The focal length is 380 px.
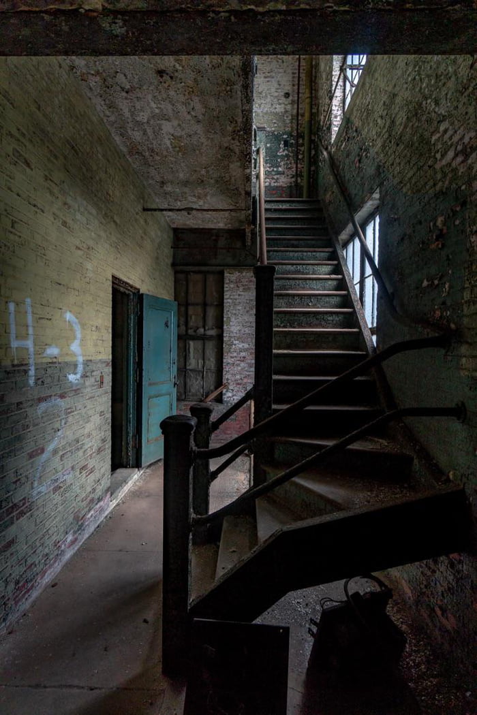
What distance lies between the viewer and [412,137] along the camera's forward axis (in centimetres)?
260

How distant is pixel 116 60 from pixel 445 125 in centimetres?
230

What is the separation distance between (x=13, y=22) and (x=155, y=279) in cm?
468

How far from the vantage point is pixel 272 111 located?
838cm

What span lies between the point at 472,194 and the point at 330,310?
212 centimetres

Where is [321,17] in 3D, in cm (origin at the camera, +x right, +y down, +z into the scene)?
(24, -99, 110)

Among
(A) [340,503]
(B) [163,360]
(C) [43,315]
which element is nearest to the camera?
(A) [340,503]

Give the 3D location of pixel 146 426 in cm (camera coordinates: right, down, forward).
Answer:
(-121, 91, 498)

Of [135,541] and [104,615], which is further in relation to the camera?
[135,541]

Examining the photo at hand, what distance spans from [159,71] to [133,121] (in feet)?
2.59

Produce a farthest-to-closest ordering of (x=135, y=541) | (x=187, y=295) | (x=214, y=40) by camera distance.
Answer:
(x=187, y=295) > (x=135, y=541) > (x=214, y=40)

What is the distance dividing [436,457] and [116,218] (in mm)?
3760

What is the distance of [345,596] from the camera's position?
7.34 feet

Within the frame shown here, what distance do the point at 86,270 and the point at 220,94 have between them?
186cm

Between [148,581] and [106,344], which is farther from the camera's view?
[106,344]

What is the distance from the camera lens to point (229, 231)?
682cm

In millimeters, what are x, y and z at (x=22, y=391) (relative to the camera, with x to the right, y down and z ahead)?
(-1372, 218, 2387)

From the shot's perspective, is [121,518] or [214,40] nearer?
[214,40]

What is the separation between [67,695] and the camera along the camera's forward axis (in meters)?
1.85

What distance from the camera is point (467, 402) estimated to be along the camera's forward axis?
6.11 ft

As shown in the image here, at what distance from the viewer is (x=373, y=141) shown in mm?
3559

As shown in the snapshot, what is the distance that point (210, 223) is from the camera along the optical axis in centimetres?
651

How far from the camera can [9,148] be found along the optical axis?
2.27 metres
